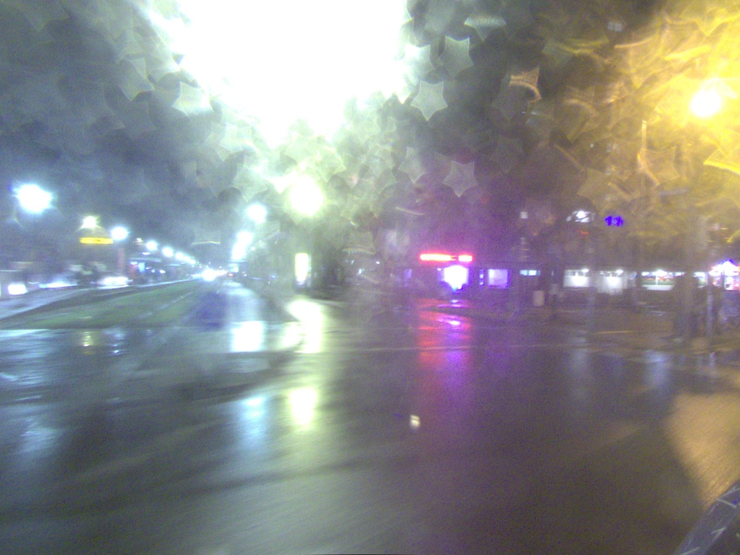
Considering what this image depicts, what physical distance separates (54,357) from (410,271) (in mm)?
45990

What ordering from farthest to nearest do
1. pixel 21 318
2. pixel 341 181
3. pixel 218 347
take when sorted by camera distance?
pixel 341 181 → pixel 21 318 → pixel 218 347

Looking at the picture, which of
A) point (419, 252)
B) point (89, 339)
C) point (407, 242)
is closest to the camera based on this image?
point (89, 339)

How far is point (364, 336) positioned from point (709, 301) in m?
10.8

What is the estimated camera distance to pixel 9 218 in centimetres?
3728

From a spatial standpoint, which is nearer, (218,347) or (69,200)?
(218,347)

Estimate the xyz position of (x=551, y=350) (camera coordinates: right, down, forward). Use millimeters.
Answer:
(3923, 1519, 9967)

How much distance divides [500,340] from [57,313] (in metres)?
14.9

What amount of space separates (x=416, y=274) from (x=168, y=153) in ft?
148

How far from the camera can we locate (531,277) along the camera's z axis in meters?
50.0

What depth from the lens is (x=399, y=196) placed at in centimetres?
5655

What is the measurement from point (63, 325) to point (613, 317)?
18794 mm

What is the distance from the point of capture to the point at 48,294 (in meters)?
21.1

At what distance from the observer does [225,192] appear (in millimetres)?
75767

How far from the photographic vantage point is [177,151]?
6.05 meters

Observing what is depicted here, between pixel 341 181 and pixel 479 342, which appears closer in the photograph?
pixel 479 342

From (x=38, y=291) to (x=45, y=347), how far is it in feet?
54.8

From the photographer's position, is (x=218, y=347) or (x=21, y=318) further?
(x=21, y=318)

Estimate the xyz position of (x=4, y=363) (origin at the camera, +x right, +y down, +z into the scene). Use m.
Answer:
(-5.89, 1.33, 7.34)

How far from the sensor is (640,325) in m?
15.3

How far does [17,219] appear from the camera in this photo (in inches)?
1620

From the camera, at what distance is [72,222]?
5638cm

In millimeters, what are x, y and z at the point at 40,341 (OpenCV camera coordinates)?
(-7033, 1314, 9701)
